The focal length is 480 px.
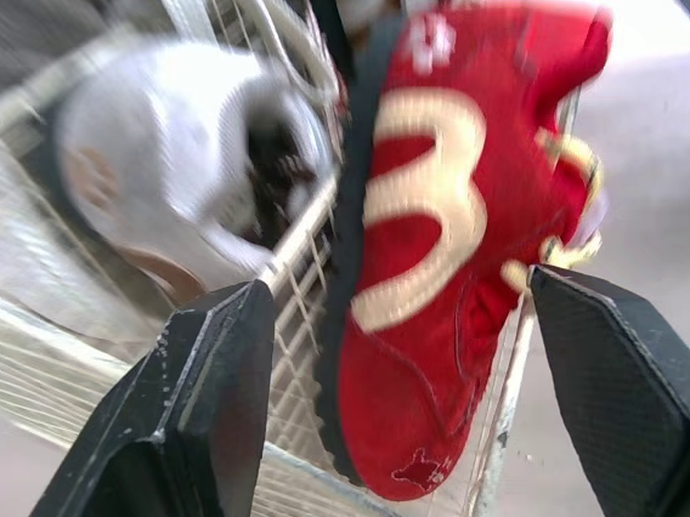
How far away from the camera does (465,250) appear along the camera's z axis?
12.2 centimetres

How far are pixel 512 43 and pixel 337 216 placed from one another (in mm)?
66

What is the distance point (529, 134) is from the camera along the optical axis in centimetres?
11.8

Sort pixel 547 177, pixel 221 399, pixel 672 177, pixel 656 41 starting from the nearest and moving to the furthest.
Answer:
pixel 221 399
pixel 547 177
pixel 672 177
pixel 656 41

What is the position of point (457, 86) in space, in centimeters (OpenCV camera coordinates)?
(2.9, -4.5, 12.4)

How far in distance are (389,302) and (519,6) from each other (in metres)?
0.09

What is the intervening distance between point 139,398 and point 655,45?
575mm

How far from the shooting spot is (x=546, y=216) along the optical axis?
11.6cm

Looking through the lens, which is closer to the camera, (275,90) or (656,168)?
(275,90)

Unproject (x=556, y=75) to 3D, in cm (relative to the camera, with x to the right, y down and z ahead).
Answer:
(5.5, -4.7, 12.2)

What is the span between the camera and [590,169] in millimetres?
122

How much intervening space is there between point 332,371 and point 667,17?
1.921 feet

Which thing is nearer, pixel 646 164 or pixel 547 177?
pixel 547 177

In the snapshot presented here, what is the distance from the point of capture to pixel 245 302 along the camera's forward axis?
0.08 m

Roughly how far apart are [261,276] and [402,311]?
0.04 metres

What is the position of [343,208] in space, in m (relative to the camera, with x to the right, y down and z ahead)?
(0.000, -0.015, 0.140)

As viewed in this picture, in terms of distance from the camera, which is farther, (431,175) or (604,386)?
(431,175)

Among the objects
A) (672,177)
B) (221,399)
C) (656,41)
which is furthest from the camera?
(656,41)

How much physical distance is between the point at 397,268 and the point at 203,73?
71 millimetres

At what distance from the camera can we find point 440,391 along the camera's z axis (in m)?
0.14

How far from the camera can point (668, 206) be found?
30.6 centimetres

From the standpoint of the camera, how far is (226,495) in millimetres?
65

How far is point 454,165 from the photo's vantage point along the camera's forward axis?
12.1 cm
